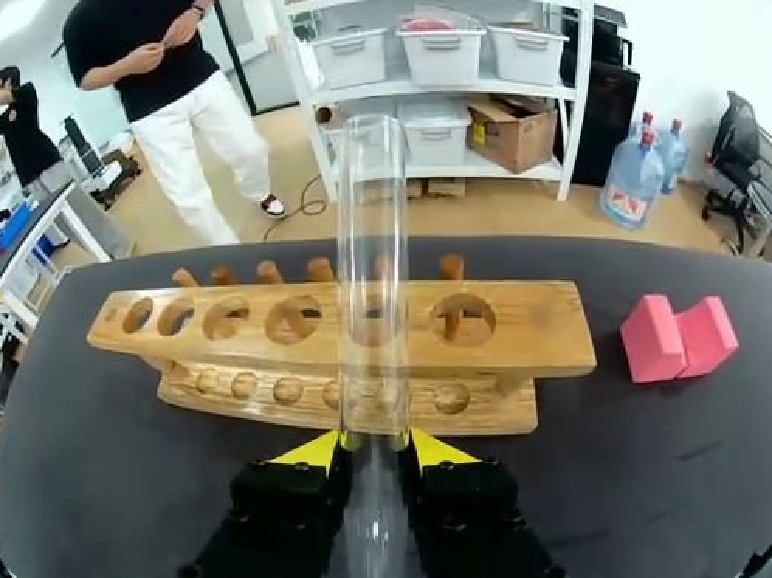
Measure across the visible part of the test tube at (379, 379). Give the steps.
Real size ≈ 2.0 cm
Edges: (339, 379), (406, 379)
Size in the image = 406 - 339 = 67 px
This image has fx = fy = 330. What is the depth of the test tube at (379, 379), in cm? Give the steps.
Depth = focal length × real size / size in the image = 330 × 2.0 / 67 = 9.9 cm
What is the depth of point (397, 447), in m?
0.09
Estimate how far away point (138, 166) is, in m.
2.60
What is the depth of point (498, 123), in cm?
113.5
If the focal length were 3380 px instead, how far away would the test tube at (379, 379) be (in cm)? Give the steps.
Depth = focal length × real size / size in the image = 3380 × 2.0 / 67 = 100.9 cm
